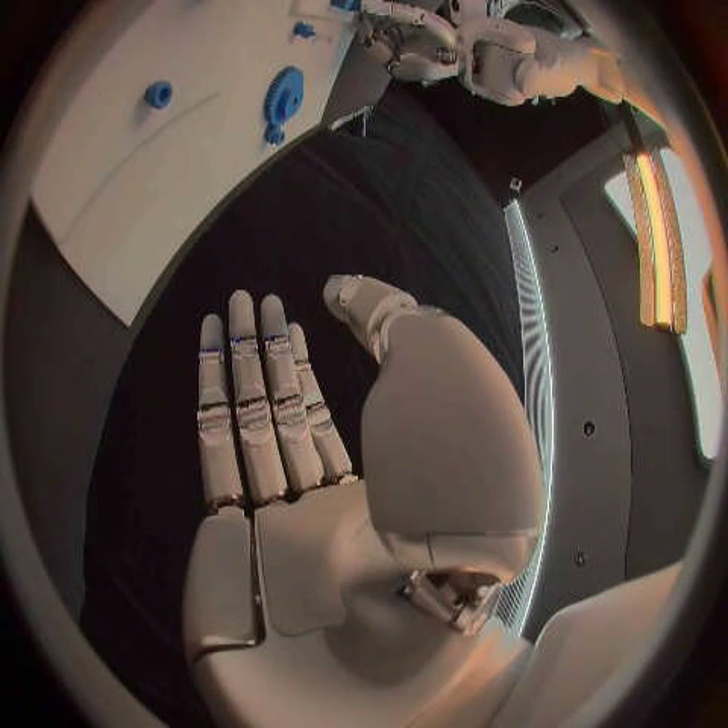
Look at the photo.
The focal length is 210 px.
1. Camera distance of the point at column 422, row 285?
Approximately 0.83 m
2. Based on this photo, what's the distance between the point at column 422, row 285 and the point at column 489, row 156?
Approximately 2.15 m
3. How far does the point at column 469, row 167 sit from the point at column 457, row 166?
Approximately 0.43 m
